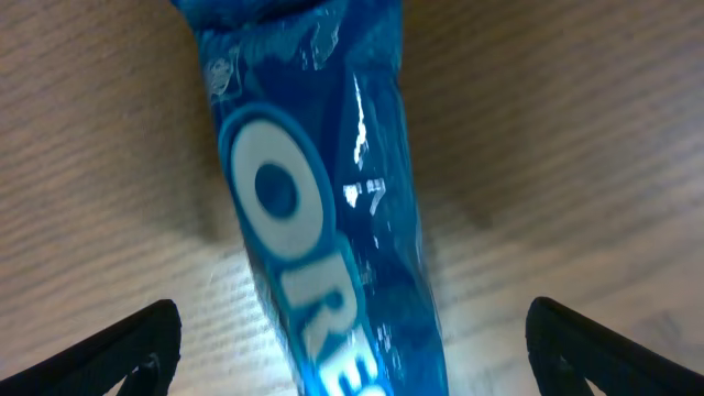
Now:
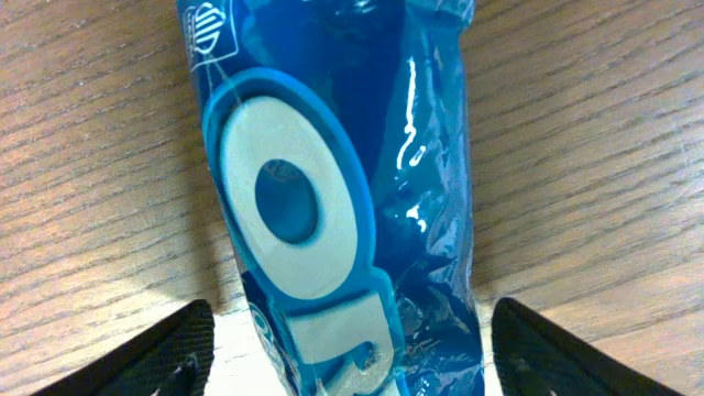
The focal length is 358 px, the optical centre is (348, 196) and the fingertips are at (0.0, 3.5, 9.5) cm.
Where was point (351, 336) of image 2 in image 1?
[324, 287]
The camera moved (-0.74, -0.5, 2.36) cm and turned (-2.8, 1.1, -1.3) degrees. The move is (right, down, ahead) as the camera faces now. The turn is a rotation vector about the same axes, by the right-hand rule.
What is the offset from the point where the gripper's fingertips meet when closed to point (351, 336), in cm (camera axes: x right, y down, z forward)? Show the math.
Same point in image 1: (324, 287)
Lens distortion: small
Without the rotation = (324, 287) rotated by (2.8, -1.1, 1.3) degrees = (316, 268)
Disparity in y = 268 - 336 = -68 px
Pixels from centre = 268 - 196 = 72 px
Depth = (focal length * move down - pixels from centre * move ahead) / disparity = (358 * (-0.5) - 72 * 2.36) / (-68) = (-179 - 169.92) / (-68) = -348.92 / (-68) = 5.1 cm
Right of the camera = (x - centre x) * depth / focal length = (351 - 348) * 5.1 / 358 = 0.0 cm
Down from the camera = (y - centre y) * depth / focal length = (336 - 196) * 5.1 / 358 = 2.0 cm
From the fingertips = (right, down, depth) - fingertips = (0.0, 2.0, 5.1) - (0.0, 3.5, 9.5) = (0.0, -1.5, -4.4) cm
Between the fingers? no
